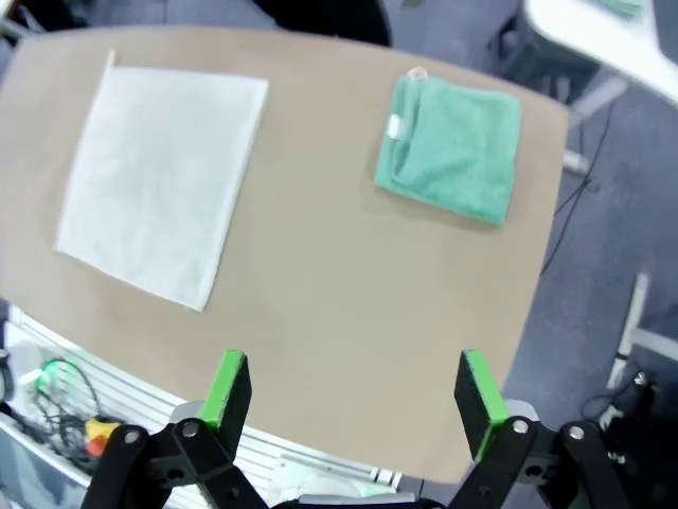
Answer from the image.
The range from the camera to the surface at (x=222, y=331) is 54.5 centimeters.
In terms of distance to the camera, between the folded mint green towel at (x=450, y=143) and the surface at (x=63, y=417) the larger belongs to the surface at (x=63, y=417).
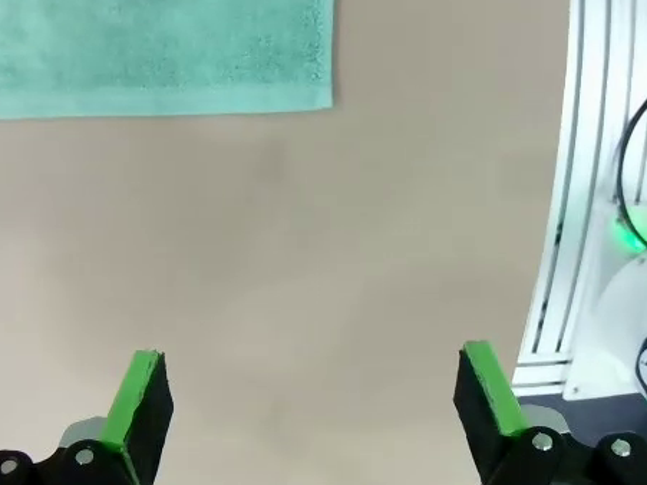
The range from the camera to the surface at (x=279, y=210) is 33.8 centimeters.
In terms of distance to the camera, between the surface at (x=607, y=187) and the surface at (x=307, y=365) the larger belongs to the surface at (x=607, y=187).
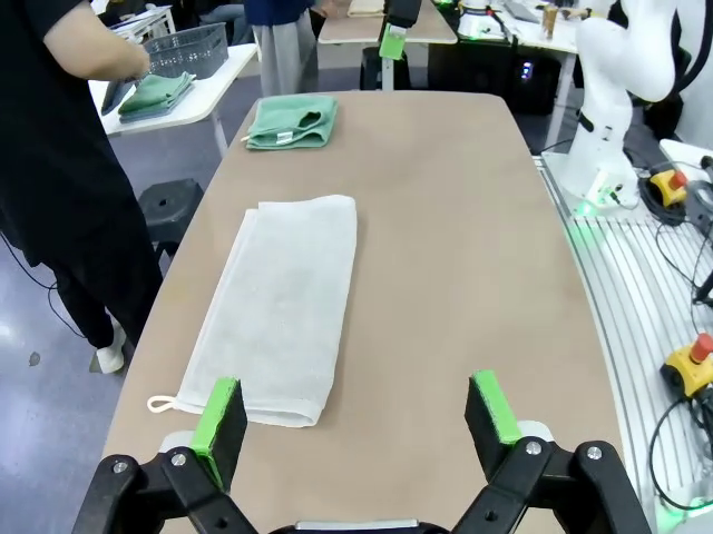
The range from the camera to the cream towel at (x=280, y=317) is 49.7 centimeters.
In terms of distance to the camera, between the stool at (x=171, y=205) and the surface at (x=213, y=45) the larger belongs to the stool at (x=171, y=205).
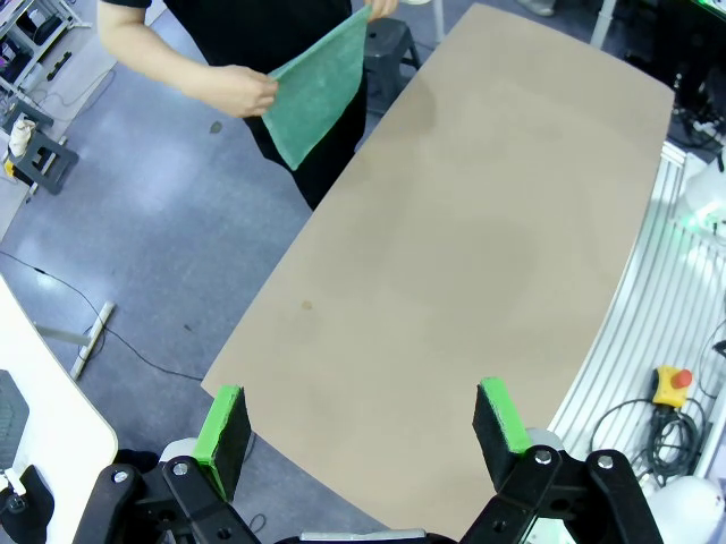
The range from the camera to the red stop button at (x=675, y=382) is 65.6 centimeters.
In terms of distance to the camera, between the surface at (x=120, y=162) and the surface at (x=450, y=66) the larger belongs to the surface at (x=120, y=162).
